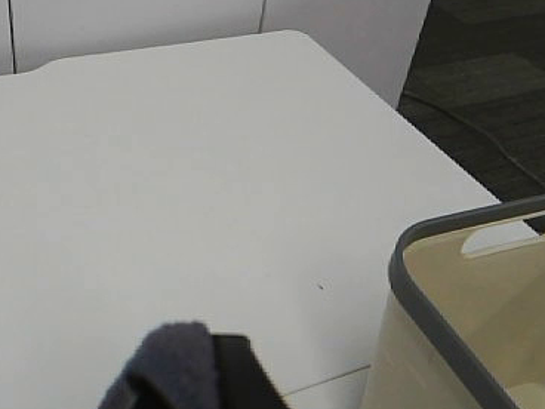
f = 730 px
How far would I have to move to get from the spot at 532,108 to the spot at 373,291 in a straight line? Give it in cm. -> Roughly 196.7 centimeters in a straight line.
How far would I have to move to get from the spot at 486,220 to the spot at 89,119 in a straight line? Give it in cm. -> Roughly 54.1 centimeters in a straight line.
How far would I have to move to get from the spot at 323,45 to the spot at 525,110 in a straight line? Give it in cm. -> Roughly 141.1 centimeters in a straight line.
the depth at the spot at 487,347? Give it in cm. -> I'd estimate 59.0 centimeters.
